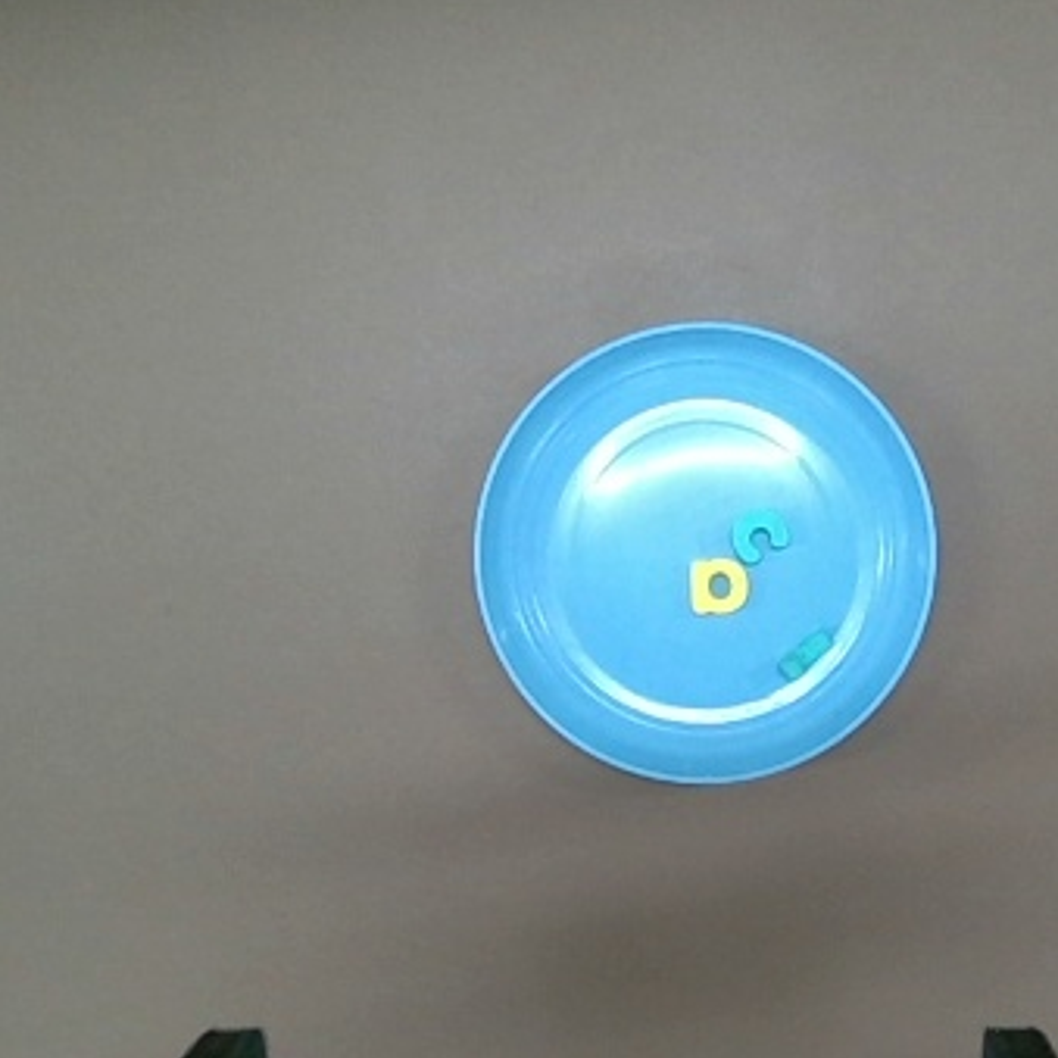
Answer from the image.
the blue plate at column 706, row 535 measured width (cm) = 19.8
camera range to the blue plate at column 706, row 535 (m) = 0.536
